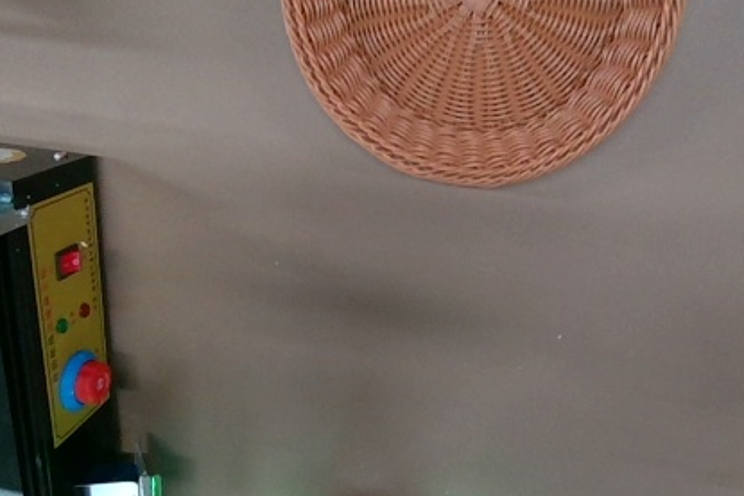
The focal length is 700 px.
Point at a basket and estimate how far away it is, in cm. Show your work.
Position in the image: (484, 11)
Opposite edges: (287, 25), (678, 25)
Size in pixels = 678 - 287 = 391 px
Actual size ~ 28.7 cm
Depth = focal length * actual size / size in pixels = 700 * 28.7 / 391 = 51.4 cm
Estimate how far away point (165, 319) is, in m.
0.701
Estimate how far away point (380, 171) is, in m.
0.615
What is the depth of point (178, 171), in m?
0.638
